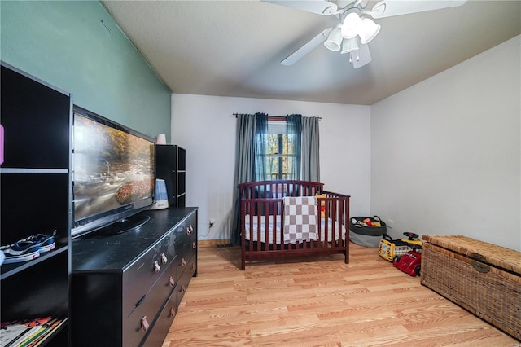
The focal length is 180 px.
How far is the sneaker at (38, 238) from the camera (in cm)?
58.2
